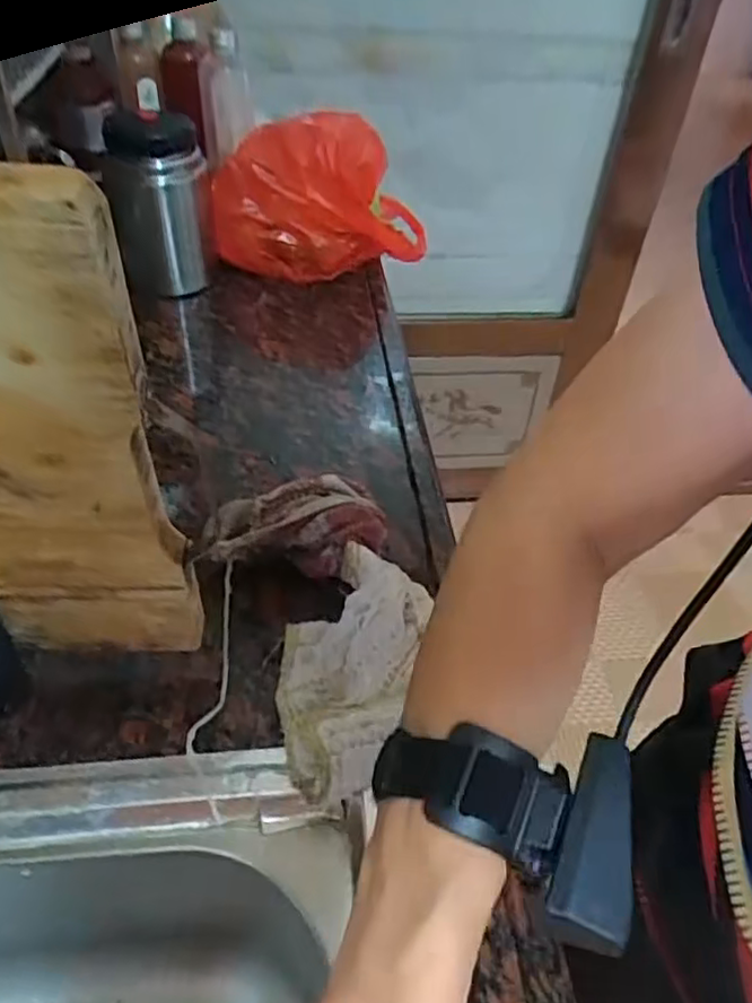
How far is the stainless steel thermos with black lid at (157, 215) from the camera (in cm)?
85.1
